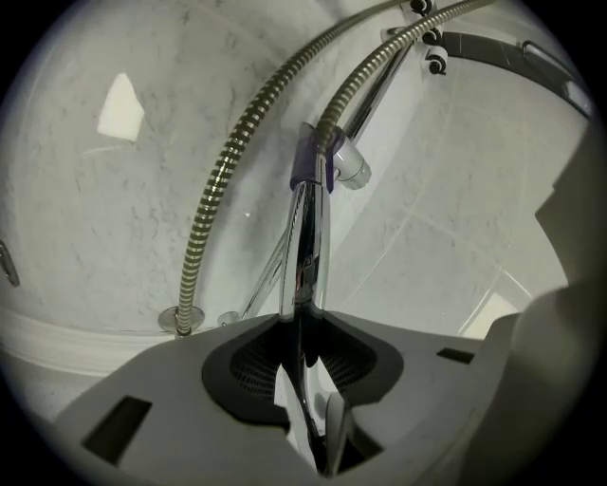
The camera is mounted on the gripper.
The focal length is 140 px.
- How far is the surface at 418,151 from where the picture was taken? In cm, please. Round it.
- 25cm.
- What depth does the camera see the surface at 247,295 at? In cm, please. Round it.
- 24cm.
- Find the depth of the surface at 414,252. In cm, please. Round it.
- 24cm.
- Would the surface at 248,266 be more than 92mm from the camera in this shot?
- Yes.
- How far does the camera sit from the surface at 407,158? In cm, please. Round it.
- 27cm.
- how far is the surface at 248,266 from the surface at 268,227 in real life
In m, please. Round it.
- 0.07m.
